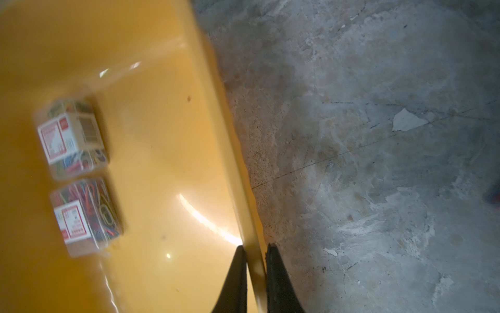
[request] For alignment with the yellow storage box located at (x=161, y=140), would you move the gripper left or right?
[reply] My answer: left.
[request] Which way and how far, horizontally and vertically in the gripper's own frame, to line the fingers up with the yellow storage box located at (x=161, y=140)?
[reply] Move 8.7 centimeters left and 2.6 centimeters up.
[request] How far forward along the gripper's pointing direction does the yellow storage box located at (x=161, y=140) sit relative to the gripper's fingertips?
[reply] Around 8.8 centimeters to go.
